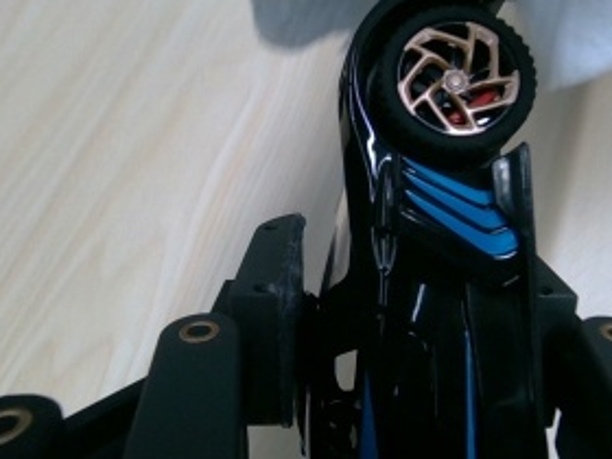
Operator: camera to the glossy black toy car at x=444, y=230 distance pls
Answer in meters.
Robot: 0.072 m.
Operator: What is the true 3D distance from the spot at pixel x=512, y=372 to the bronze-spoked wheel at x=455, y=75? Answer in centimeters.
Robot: 4.6 cm.
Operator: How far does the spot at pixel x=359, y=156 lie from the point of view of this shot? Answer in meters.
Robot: 0.079 m.
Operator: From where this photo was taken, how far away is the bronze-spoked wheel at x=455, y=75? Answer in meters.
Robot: 0.074 m.
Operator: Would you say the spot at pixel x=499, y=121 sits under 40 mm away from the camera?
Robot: Nope.
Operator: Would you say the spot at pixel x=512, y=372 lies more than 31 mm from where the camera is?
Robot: Yep.
